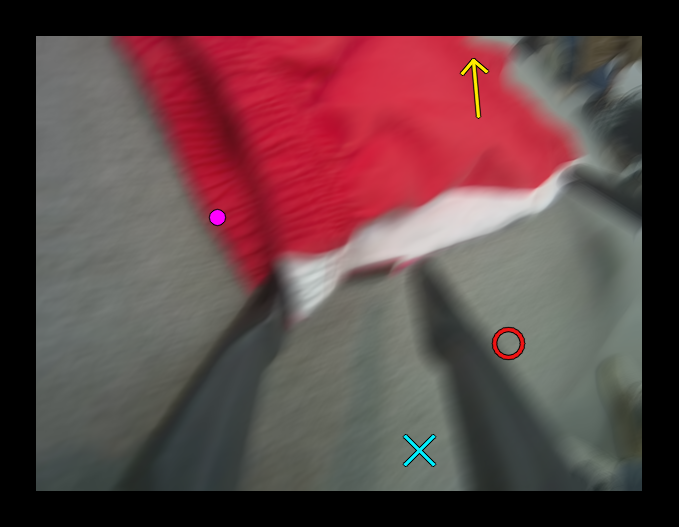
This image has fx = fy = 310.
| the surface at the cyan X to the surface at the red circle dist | 3.0in |
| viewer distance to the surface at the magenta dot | 3.7in |
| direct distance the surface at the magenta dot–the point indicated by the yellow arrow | 9.5in |
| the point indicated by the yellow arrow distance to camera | 8.9in |
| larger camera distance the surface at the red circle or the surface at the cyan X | the surface at the red circle |
